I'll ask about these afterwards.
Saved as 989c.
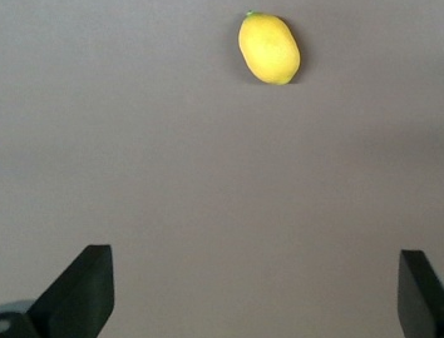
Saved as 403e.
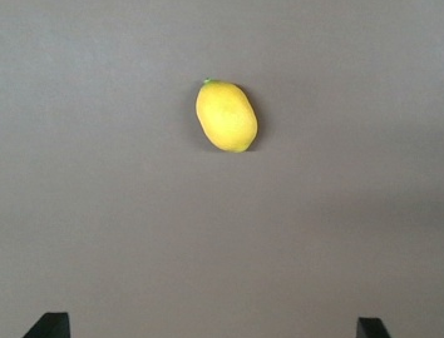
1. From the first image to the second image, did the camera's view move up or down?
up
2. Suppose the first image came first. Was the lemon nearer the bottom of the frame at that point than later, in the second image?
no
